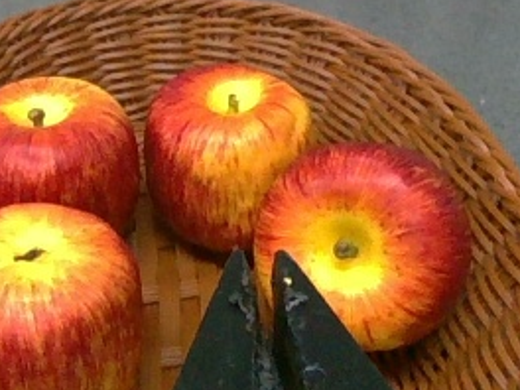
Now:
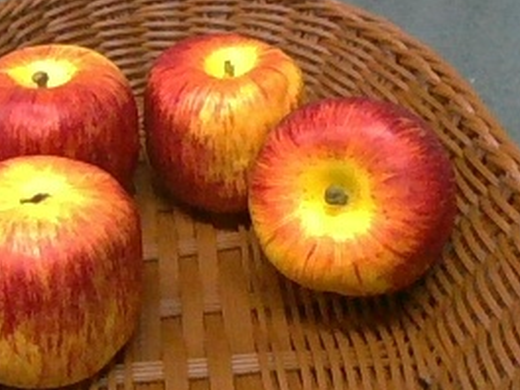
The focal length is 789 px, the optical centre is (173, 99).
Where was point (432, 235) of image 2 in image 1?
[447, 292]
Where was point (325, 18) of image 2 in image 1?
[333, 43]
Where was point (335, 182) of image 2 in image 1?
[345, 234]
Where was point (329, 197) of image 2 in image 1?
[339, 251]
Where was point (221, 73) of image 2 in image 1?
[225, 109]
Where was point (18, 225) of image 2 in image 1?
[11, 288]
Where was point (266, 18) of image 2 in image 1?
[272, 41]
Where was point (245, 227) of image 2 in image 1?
[250, 268]
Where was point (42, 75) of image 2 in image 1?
[38, 112]
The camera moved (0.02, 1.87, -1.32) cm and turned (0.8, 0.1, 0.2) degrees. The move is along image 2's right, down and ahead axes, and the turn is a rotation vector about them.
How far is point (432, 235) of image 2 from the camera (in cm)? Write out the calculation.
In image 1: (447, 292)
Lens distortion: small
Corrected for the turn = (447, 292) rotated by (-0.8, -0.1, -0.2) degrees = (447, 303)
Parallax in y = 303 - 235 = 68 px
Pixels from centre = 303 - 99 = 204 px
Depth = (focal length · move down - pixels from centre · move ahead) / parallax = (789 · 1.87 - 204 · (-1.32)) / 68 = (1475.43 - (-269.28)) / 68 = 1744.71 / 68 = 25.7 cm
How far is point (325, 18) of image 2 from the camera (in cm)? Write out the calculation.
In image 1: (333, 43)
Lens distortion: small
Corrected for the turn = (333, 43) rotated by (-0.8, -0.1, -0.2) degrees = (331, 54)
Parallax in y = 54 - 18 = 36 px
Pixels from centre = 54 - 99 = -45 px
Depth = (focal length · move down - pixels from centre · move ahead) / parallax = (789 · 1.87 - (-45) · (-1.32)) / 36 = (1475.43 - 59.4) / 36 = 1416.03 / 36 = 39.3 cm
